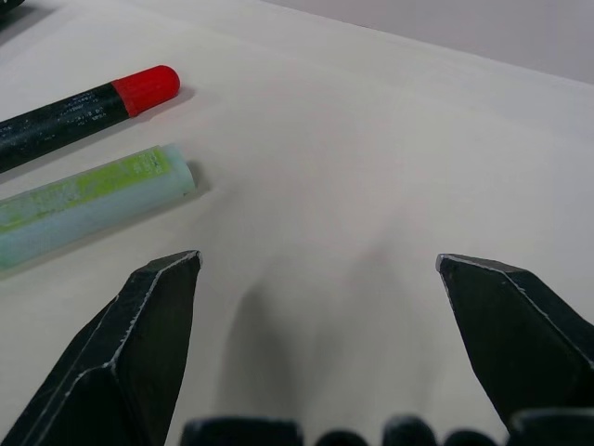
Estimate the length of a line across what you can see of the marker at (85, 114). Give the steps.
Physical span ~ 1.8 cm
Edge pixels: (77, 95), (93, 133)
Span in the image = sqrt((93 - 77)**2 + (133 - 95)**2) = 41 px
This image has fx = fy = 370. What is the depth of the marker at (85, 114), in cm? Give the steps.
Distance = focal length * physical span / span in the image = 370 * 1.8 / 41 = 16.2 cm
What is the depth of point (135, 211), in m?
0.143
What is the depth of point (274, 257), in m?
0.134
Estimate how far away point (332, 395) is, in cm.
10.6
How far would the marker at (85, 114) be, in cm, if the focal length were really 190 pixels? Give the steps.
Distance = focal length * physical span / span in the image = 190 * 1.8 / 41 = 8.3 cm
